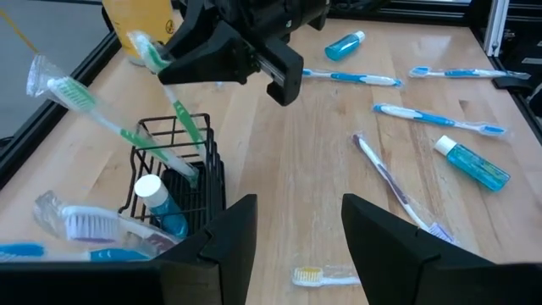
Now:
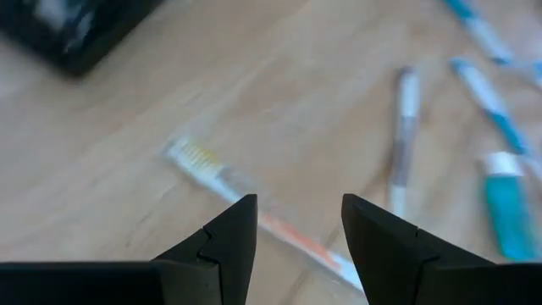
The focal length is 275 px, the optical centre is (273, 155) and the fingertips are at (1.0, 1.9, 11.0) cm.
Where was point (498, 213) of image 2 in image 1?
[469, 169]
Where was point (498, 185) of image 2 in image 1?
[454, 155]
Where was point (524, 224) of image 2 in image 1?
[485, 166]
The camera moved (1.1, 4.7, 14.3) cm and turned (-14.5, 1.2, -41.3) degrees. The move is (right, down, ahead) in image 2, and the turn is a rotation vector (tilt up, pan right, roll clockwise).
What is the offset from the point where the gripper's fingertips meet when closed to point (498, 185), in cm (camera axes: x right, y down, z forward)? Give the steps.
In image 1: (454, 155)
Lens distortion: small
With the camera's turn undone = (454, 155) rotated by (14.5, -1.2, 41.3) degrees = (422, 206)
Parallax in x = 422 - 498 = -76 px
Pixels from centre = 422 - 273 = 149 px
Depth = (focal length × move right - pixels from centre × move ahead) / parallax = (275 × 1.1 - 149 × 14.3) / (-76) = (302.5 - 2130.7) / (-76) = -1828.2 / (-76) = 24.1 cm
Right of the camera ≈ 20.0 cm
Down from the camera ≈ 2.7 cm
Offset = (right, down, depth) - fingertips = (20.0, 2.7, 24.1) - (1.0, 1.9, 11.0) = (19.0, 0.8, 13.1) cm
Is that point where the fingertips would close? no
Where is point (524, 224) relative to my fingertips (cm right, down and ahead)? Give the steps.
In image 1: (485, 166)
Lens distortion: small
With the camera's turn undone = (485, 166) rotated by (14.5, -1.2, 41.3) degrees = (434, 231)
Parallax in x = 434 - 524 = -90 px
Pixels from centre = 434 - 273 = 161 px
Depth = (focal length × move right - pixels from centre × move ahead) / parallax = (275 × 1.1 - 161 × 14.3) / (-90) = (302.5 - 2302.3) / (-90) = -1999.8 / (-90) = 22.2 cm
Right of the camera ≈ 20.6 cm
Down from the camera ≈ 5.7 cm
Offset = (right, down, depth) - fingertips = (20.6, 5.7, 22.2) - (1.0, 1.9, 11.0) = (19.6, 3.8, 11.2) cm
Is that point where the fingertips would close? no
